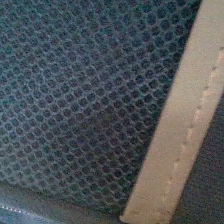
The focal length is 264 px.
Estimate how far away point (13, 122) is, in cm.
7.3
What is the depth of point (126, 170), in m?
0.072
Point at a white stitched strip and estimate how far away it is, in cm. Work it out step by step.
Position in the image: (204, 93)
Edge pixels: (171, 90), (215, 108)
Size in pixels = √((215 − 171)² + (108 − 90)²) = 48 px
True size ≈ 1.1 cm
Distance from the camera = focal length × true size / size in pixels = 264 × 1.1 / 48 = 6.1 cm
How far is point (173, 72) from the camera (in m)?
0.065
